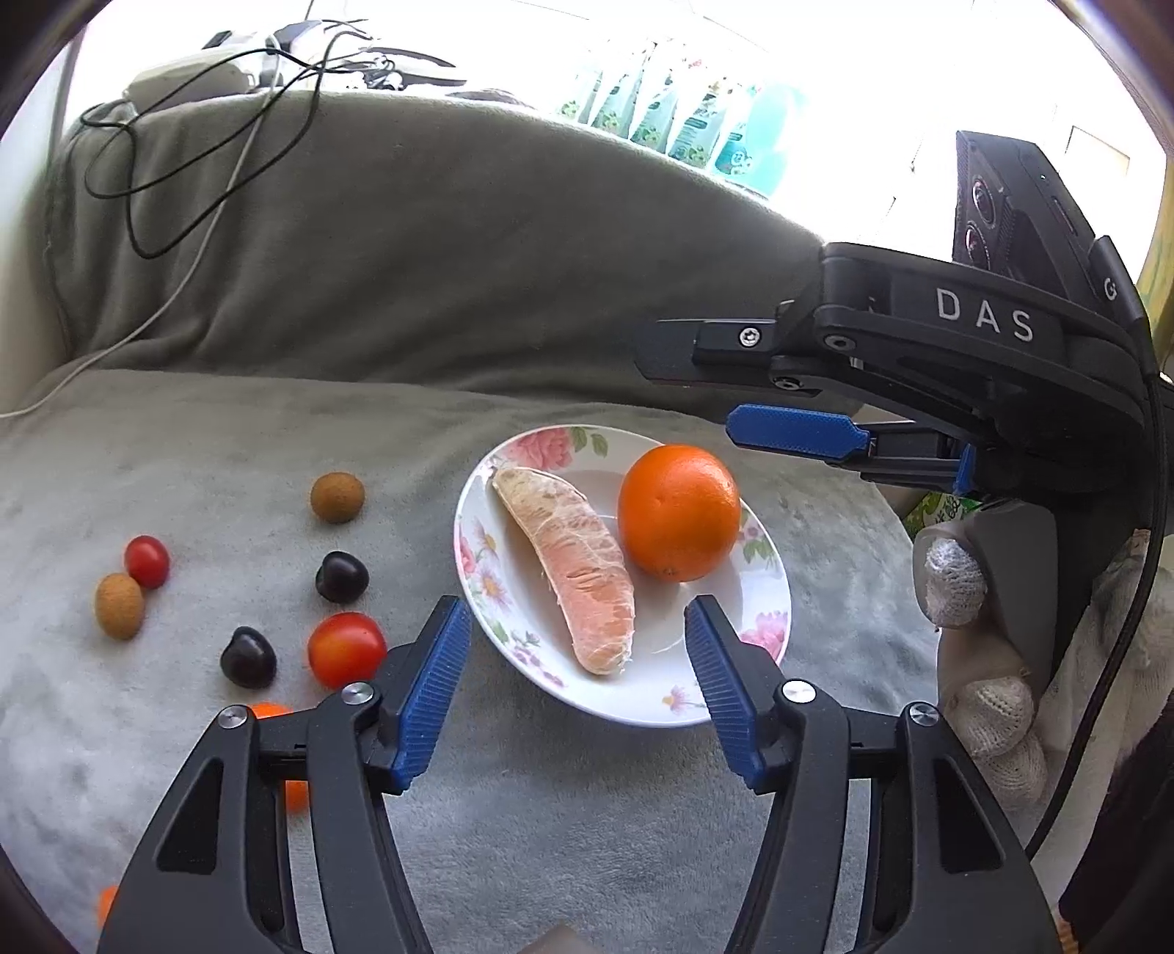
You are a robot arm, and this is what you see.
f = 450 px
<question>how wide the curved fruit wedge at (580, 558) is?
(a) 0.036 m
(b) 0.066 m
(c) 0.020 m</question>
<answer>(a) 0.036 m</answer>
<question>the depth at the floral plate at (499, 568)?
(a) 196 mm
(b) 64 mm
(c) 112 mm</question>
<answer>(a) 196 mm</answer>
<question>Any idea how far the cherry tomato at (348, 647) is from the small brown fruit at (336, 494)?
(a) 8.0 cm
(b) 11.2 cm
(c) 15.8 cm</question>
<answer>(a) 8.0 cm</answer>
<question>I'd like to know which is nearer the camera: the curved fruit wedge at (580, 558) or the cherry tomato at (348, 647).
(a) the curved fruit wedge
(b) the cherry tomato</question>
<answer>(b) the cherry tomato</answer>
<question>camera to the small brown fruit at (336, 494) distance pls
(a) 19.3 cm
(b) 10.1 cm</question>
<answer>(a) 19.3 cm</answer>
